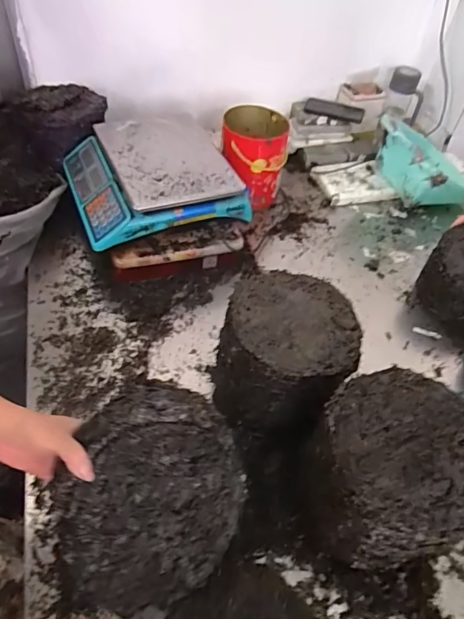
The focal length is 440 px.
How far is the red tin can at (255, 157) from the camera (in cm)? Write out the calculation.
Edge pixels: (260, 105), (253, 209)
Actual span ≈ 26.2 cm
Span in the image = √((260 − 253)² + (209 − 105)²) = 104 px
Distance = focal length × actual span ÷ span in the image = 440 × 26.2 ÷ 104 = 110.8 cm
